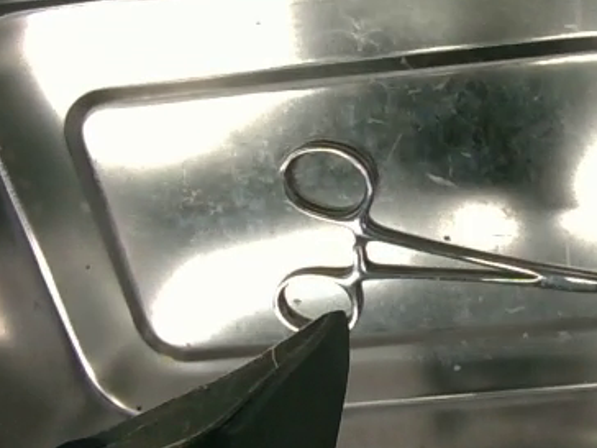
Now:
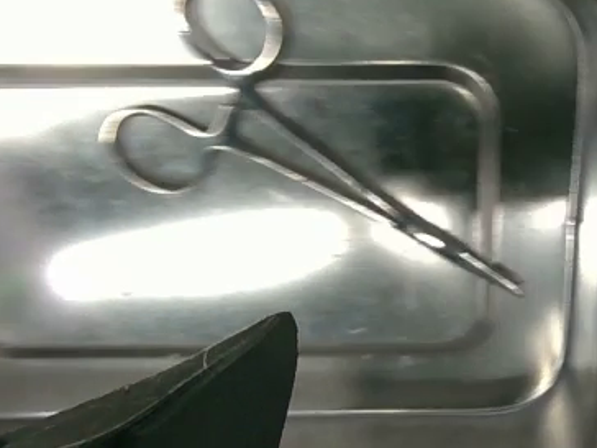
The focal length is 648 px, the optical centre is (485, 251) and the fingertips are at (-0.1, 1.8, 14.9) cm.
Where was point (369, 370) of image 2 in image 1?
[528, 347]
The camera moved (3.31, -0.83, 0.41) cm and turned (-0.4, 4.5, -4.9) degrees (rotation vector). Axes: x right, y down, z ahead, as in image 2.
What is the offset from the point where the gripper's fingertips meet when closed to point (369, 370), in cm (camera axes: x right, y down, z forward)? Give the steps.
Same point in image 1: (528, 347)
Lens distortion: small
Corrected for the turn = (528, 347) rotated by (0.4, -4.5, 4.9) degrees = (469, 343)
Shift in x = 469 - 369 = 100 px
Pixels from centre = 469 - 485 = -16 px
Depth = (focal length * move right - pixels from centre * move ahead) / shift = (648 * 3.31 - (-16) * 0.41) / 100 = (2144.88 - (-6.56)) / 100 = 2151.44 / 100 = 21.5 cm
Right of the camera = (x - centre x) * depth / focal length = (369 - 485) * 21.5 / 648 = -3.8 cm
Down from the camera = (y - centre y) * depth / focal length = (370 - 251) * 21.5 / 648 = 3.9 cm
From the fingertips = (right, down, depth) - fingertips = (-3.8, 3.9, 21.5) - (-0.1, 1.8, 14.9) = (-3.7, 2.1, 6.6) cm
Between the fingers? no
